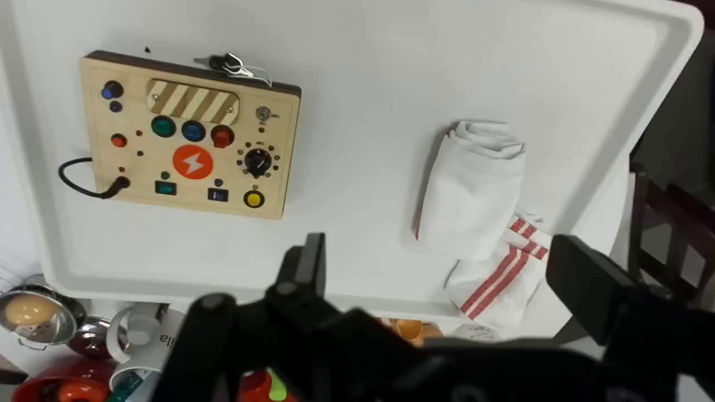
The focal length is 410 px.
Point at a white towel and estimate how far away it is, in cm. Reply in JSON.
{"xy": [477, 169], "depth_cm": 44.9}
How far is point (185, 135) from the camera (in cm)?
40.8
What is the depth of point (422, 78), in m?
0.428
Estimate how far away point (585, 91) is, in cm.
45.1
